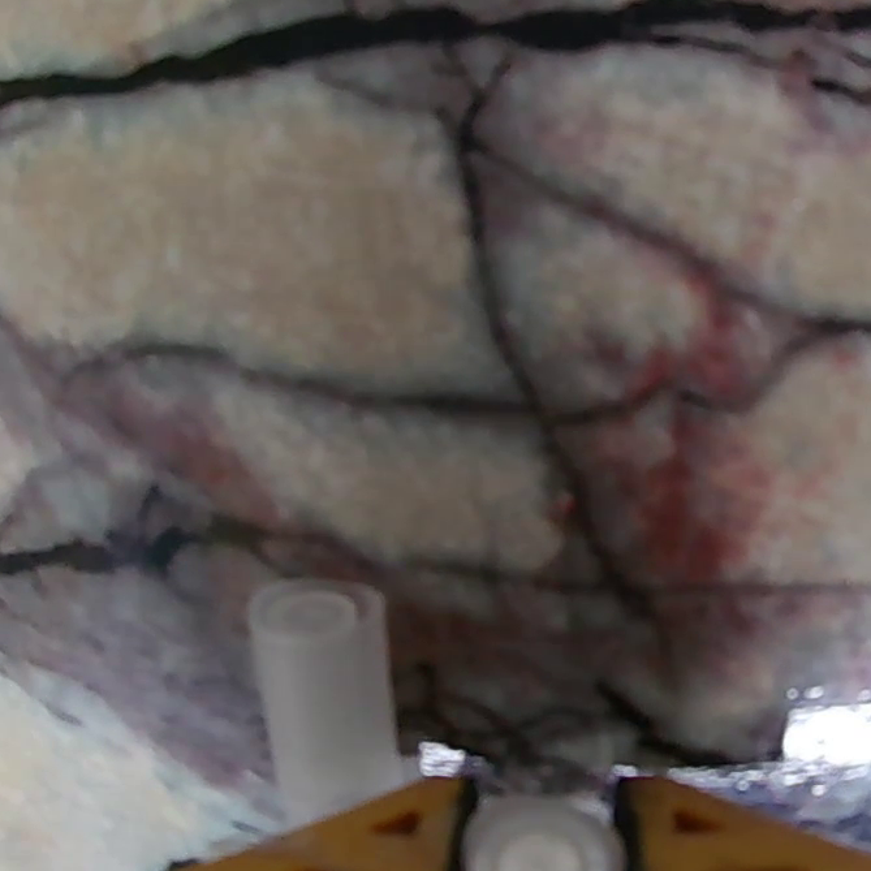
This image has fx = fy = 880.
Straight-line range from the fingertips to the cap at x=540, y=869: 0.02 meters.
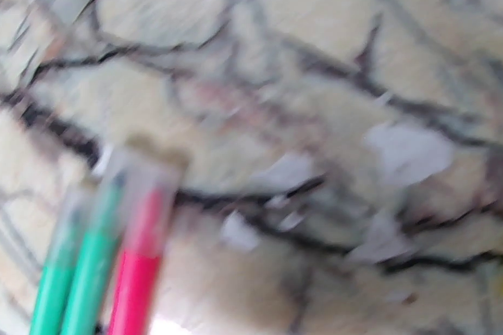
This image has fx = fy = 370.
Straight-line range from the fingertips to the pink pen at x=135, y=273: 0.07 meters.
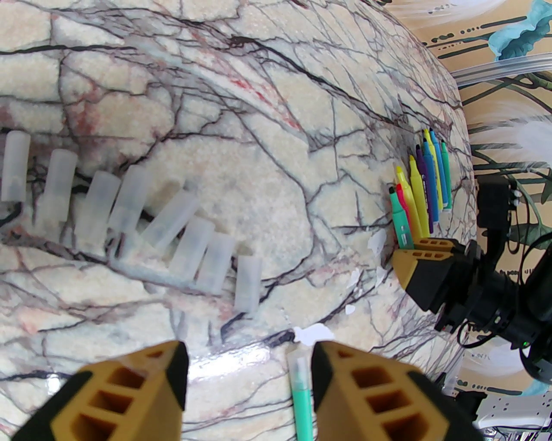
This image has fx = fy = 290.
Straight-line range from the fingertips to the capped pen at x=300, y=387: 0.15 meters.
